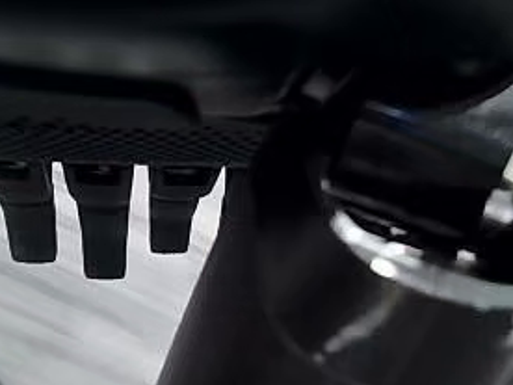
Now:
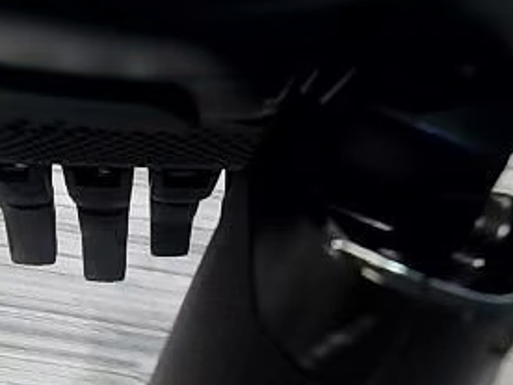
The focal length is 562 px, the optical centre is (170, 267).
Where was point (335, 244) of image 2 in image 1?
moved
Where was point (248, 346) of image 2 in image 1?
on the gripper
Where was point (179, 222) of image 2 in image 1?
on the gripper
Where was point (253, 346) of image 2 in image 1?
on the gripper
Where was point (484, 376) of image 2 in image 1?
on the gripper
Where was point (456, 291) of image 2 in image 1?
on the gripper
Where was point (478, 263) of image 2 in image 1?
on the gripper
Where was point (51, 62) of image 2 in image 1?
on the gripper
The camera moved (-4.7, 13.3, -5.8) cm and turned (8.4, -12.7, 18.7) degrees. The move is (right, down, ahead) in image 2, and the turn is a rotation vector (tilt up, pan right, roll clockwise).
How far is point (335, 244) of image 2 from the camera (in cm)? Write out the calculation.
Same point in image 1: it moved, so can't triangulate
Depth ≈ 7.1 cm
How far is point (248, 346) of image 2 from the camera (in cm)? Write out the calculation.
Same point in image 1: it moves with the camera, so can't triangulate
Depth ≈ 8.2 cm
